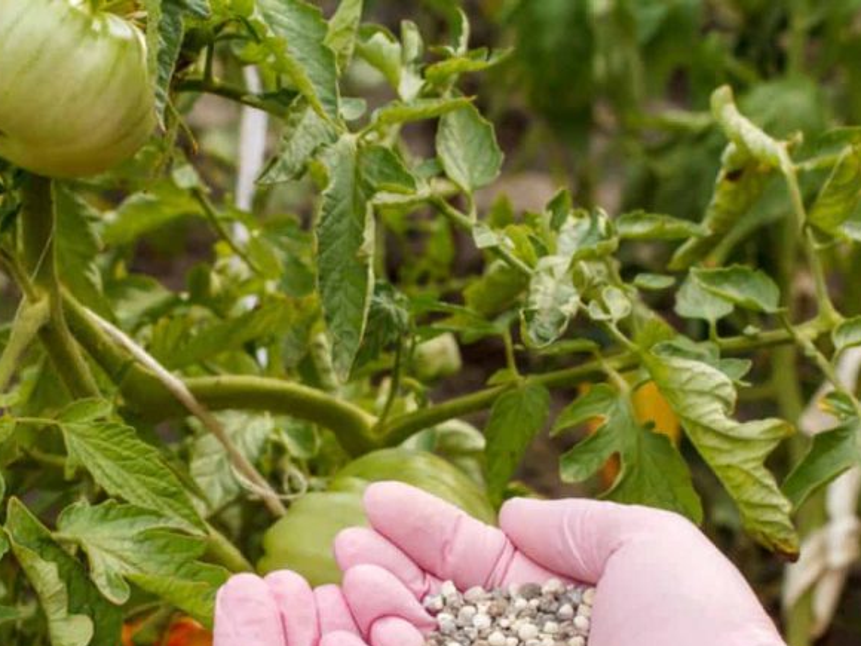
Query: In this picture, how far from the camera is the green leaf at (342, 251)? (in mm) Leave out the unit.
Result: 810
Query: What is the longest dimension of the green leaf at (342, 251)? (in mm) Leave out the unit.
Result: 71
